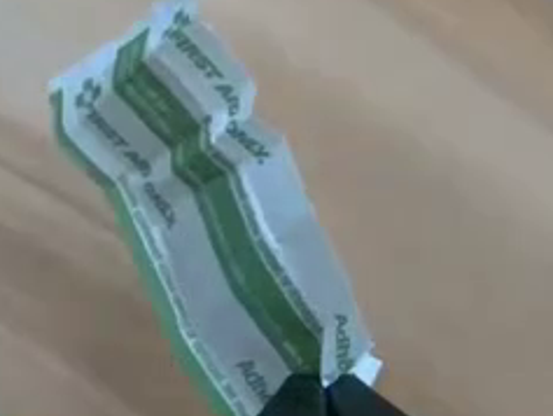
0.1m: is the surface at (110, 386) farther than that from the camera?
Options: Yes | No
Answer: Yes
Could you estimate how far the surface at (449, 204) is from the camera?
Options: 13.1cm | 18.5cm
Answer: 13.1cm
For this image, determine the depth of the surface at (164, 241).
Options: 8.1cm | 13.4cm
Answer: 13.4cm
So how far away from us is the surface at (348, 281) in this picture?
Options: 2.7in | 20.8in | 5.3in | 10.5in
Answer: 5.3in
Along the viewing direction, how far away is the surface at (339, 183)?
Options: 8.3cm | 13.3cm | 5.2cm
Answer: 13.3cm
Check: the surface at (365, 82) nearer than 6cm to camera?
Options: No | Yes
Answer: No
